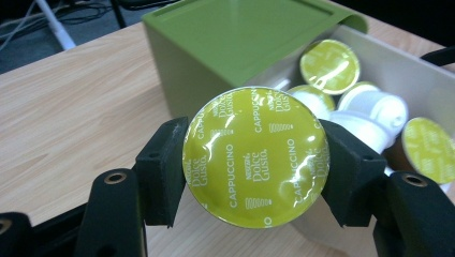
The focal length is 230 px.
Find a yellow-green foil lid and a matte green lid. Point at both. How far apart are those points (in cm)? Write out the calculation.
Yellow-green foil lid: pixel (257, 147), depth ≈ 7.6 cm
Matte green lid: pixel (239, 34), depth ≈ 18.7 cm
Difference in the image plane ≈ 8.2 cm
Depth difference = 18.7 - 7.6 = 11.1 cm
Total distance = √(difference in the image plane² + depth difference²) = √(8.2² + 11.1²) = 13.8 cm
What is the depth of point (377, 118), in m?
0.176
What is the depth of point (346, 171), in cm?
7.3
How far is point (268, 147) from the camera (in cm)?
7.5
